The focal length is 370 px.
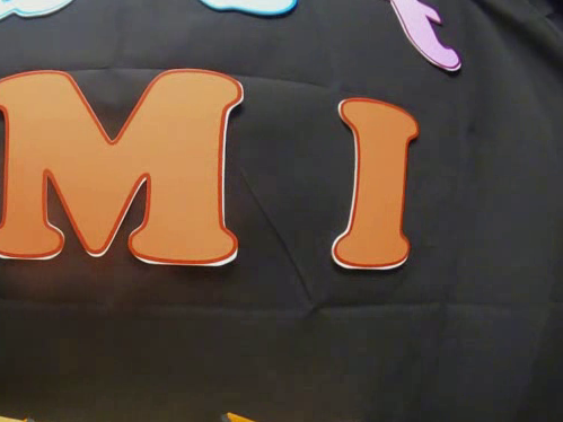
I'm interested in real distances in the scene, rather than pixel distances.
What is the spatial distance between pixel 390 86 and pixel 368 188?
211 mm

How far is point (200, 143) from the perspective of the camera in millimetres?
472

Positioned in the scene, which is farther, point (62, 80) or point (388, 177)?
point (388, 177)

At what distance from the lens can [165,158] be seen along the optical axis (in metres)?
0.45

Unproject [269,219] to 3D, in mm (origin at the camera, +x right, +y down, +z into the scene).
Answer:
(-18, 14, 527)

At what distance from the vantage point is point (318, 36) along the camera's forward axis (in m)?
0.54

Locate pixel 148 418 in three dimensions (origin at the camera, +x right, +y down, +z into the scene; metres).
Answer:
(-0.191, 0.390, 0.482)

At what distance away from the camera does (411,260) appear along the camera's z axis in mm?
619

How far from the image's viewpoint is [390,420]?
0.68 meters

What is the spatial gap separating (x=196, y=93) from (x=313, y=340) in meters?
0.46

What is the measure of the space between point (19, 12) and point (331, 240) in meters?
0.60

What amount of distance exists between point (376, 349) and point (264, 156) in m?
0.43

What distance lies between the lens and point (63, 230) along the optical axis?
0.41 meters

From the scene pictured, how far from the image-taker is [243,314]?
1.727ft

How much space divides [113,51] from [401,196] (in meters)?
0.49

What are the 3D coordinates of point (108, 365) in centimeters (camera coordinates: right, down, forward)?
(-24.3, 26.3, 44.9)

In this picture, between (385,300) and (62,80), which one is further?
(385,300)

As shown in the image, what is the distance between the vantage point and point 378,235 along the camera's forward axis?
0.59 m

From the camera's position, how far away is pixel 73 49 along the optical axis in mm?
389

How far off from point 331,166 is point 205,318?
0.32 m
